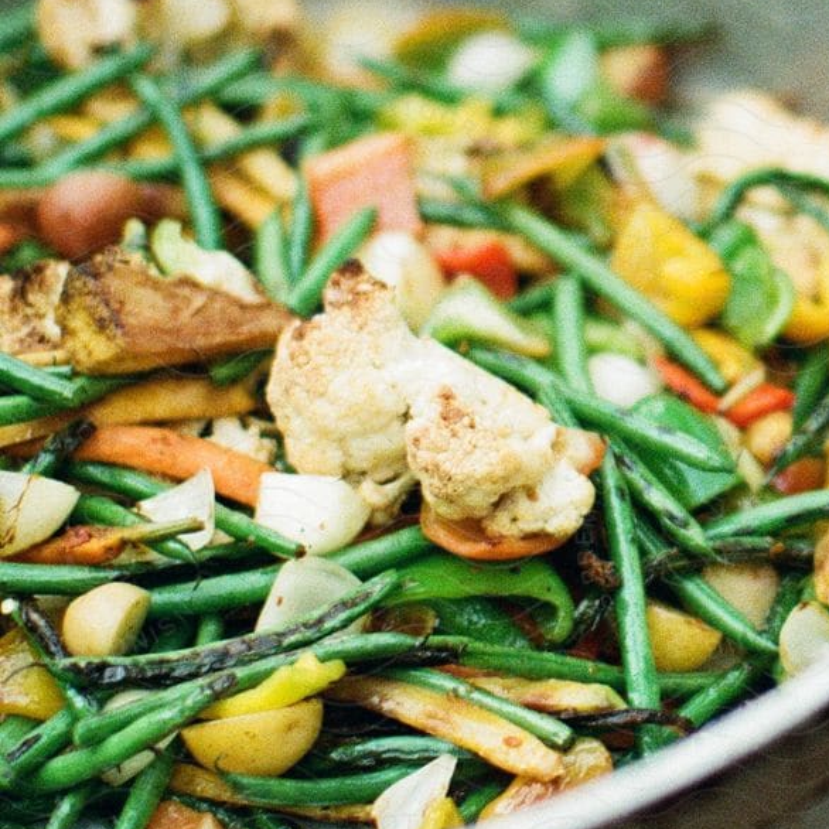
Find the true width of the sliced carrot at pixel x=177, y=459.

Looks like 0.013 metres.

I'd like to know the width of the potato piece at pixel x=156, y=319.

Best guess: 0.028 metres.

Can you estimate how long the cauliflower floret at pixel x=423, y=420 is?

I'd guess 0.091 metres.

